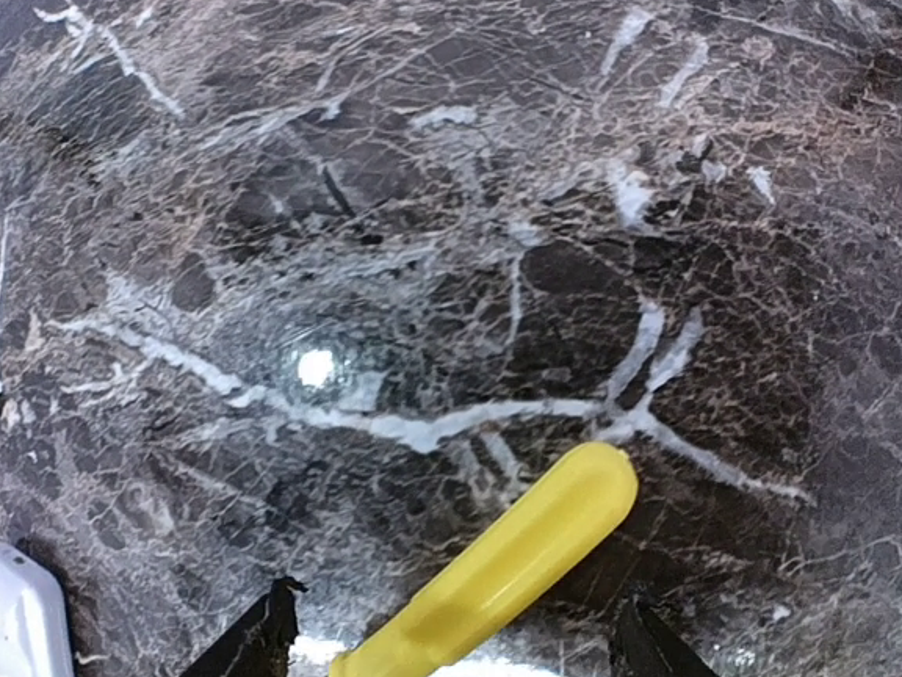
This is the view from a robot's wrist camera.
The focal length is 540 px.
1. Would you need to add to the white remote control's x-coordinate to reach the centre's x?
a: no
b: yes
b
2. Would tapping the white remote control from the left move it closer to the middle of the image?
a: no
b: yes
b
